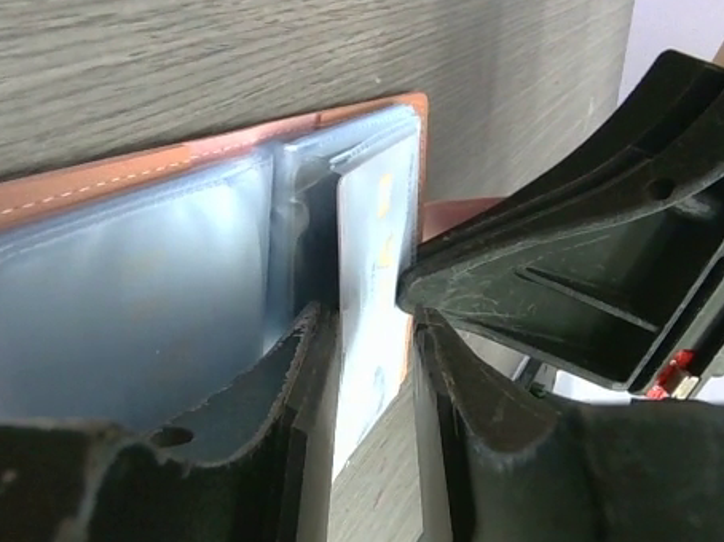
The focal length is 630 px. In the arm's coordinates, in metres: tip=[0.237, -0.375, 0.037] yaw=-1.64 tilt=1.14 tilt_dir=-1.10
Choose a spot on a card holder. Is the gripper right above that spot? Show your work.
Card holder: at (118, 308)
Where the gripper would land: (317, 302)
Offset right in the picture ≈ -0.053 m
Offset up in the picture ≈ 0.022 m
Picture right, in the arm's axes = (cos(yaw), sin(yaw)) = (cos(-1.64), sin(-1.64)) = (-0.069, -0.998)
Picture up, in the arm's axes = (-sin(yaw), cos(yaw)) = (0.998, -0.069)
Move = offset right × picture right + offset up × picture up = -0.053 × (-0.069, -0.998) + 0.022 × (0.998, -0.069) = (0.026, 0.051) m
New position = tip + move = (0.237, -0.375) + (0.026, 0.051) = (0.263, -0.324) m
Length of the move = √(0.026² + 0.051²) = 0.057 m
Lined up (within 0.02 m)? 0.057 ≥ 0.02, so no
